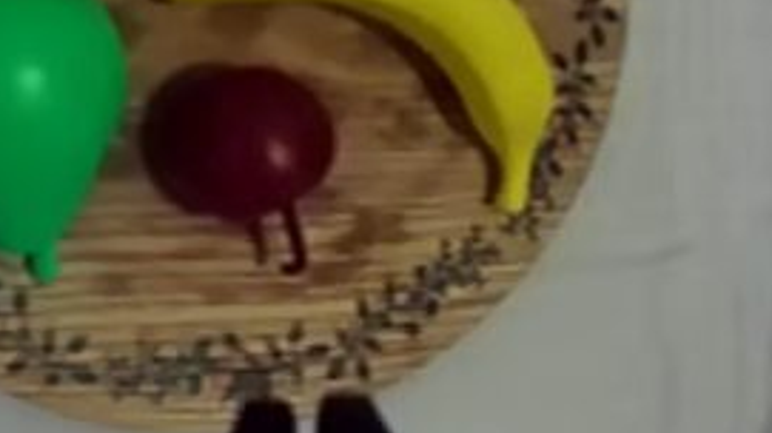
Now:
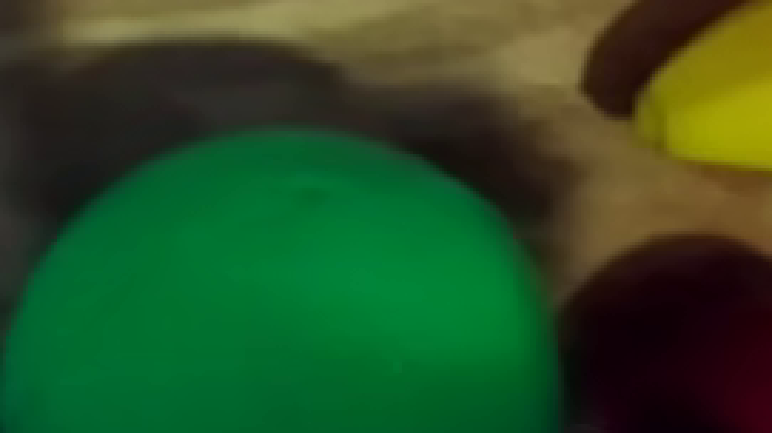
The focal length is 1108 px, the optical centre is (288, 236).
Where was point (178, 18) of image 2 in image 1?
out of view
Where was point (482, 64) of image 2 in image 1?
out of view
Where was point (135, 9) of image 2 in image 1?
out of view
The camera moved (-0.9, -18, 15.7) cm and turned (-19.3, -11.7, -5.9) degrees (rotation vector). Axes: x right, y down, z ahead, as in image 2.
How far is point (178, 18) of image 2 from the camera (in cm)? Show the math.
Match in image 1: out of view, so can't triangulate
Estimated depth: about 15.0 cm
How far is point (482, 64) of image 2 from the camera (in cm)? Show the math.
Match in image 1: out of view, so can't triangulate
Estimated depth: about 15.7 cm
